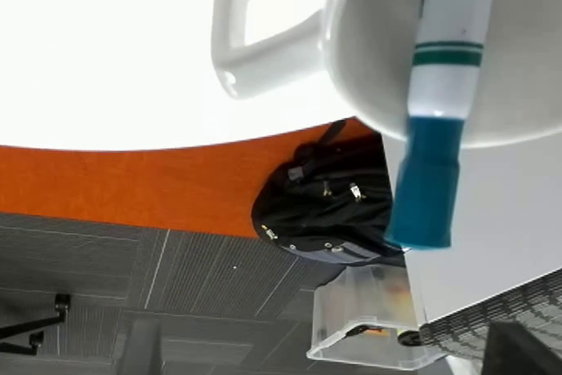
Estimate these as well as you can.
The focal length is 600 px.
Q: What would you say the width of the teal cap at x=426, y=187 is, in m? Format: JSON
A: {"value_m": 0.015}
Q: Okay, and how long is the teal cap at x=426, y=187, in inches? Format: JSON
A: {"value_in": 1.3}
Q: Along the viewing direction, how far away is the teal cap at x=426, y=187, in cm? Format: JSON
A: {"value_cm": 15.5}
